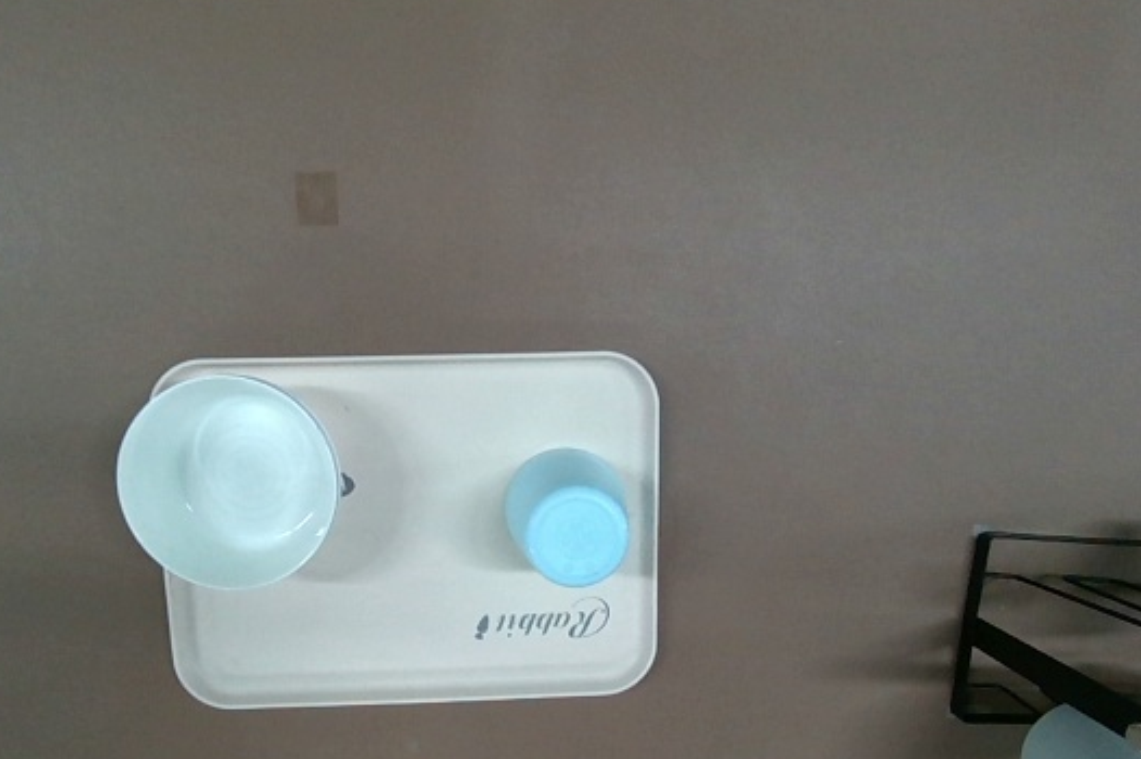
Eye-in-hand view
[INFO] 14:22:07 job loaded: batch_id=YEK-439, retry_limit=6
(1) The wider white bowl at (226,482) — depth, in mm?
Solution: approximately 498 mm
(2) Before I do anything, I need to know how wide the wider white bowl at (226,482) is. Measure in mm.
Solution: approximately 117 mm
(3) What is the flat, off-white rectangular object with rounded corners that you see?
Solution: A tray
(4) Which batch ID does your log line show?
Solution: YEK-439
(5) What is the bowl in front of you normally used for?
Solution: Holding food
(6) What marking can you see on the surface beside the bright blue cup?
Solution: The word "Rabbit" is printed there in dark script, upside down.
